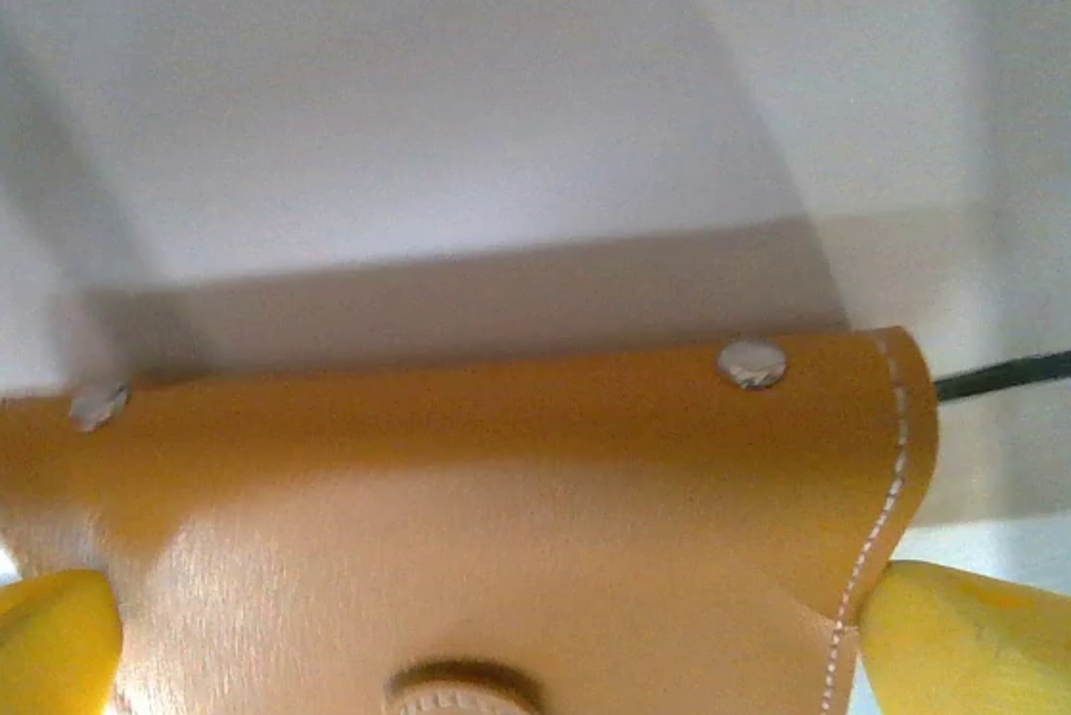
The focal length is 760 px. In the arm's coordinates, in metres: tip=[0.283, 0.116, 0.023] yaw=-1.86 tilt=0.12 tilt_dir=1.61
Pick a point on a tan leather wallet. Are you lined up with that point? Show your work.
Tan leather wallet: at (581, 568)
Spot straight below the gripper: (485, 607)
Error right in the image ≈ 0.012 m
Error up in the image ≈ 0.010 m
Image right, in the arm's axes = (cos(yaw), sin(yaw)) = (cos(-1.86), sin(-1.86)) = (-0.285, -0.958)
Image up, in the arm's axes = (-sin(yaw), cos(yaw)) = (0.958, -0.285)
Move = error right · image right + error up · image up = 0.012 · (-0.285, -0.958) + 0.010 · (0.958, -0.285) = (0.006, -0.014) m
New position = tip + move = (0.283, 0.116) + (0.006, -0.014) = (0.289, 0.102) m
Distance to move = √(0.006² + (-0.014)²) = 0.015 m
Lined up (within 0.02 m)? 0.015 < 0.02, so yes
